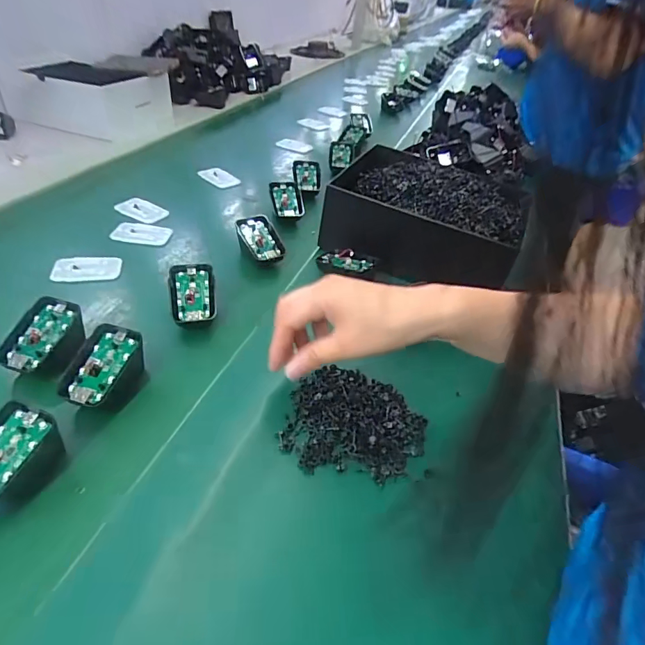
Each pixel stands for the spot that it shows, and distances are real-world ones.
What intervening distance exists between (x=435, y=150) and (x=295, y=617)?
70.5cm

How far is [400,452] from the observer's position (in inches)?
13.55

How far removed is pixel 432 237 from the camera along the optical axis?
19.10 inches

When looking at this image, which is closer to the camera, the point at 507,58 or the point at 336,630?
the point at 336,630

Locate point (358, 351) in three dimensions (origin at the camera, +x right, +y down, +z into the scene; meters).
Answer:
(0.026, 0.021, 0.314)

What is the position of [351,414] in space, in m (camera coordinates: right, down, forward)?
(0.024, 0.076, 0.358)

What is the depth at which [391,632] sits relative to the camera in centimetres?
28.3

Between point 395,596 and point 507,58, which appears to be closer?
point 395,596

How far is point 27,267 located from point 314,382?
0.396 meters

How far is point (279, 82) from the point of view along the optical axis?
120.1cm

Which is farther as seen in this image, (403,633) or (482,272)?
(482,272)

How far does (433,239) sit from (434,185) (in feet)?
0.373

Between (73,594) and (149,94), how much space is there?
0.803 meters

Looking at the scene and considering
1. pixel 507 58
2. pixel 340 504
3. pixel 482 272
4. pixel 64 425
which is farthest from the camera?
pixel 507 58

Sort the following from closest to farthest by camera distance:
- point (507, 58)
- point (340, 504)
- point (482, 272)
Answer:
point (340, 504) → point (482, 272) → point (507, 58)

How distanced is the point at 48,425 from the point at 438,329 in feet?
0.912

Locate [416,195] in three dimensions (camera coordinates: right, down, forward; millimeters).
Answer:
(118, -159, 543)

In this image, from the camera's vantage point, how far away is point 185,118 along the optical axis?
93.6 centimetres

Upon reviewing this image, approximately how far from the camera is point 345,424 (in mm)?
353

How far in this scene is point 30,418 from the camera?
29.9cm

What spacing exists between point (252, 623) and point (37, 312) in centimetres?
30.6

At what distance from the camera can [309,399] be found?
37.0 cm

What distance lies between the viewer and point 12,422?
0.298 m
